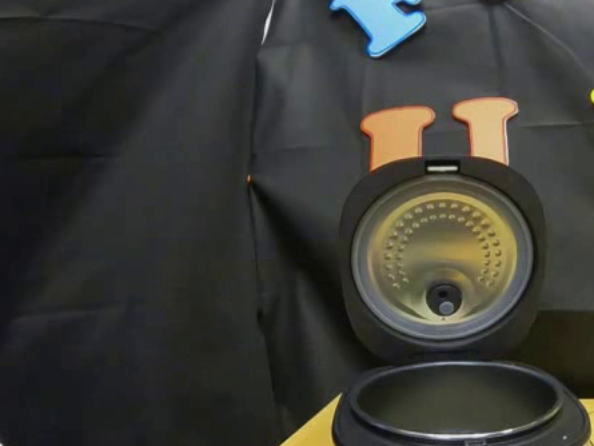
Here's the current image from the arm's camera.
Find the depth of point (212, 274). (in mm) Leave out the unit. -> 904
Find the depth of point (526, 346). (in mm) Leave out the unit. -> 613
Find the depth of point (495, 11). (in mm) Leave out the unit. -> 712
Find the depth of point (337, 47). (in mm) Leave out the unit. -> 950
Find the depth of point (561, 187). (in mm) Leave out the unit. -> 608
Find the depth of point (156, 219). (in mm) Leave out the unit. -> 874
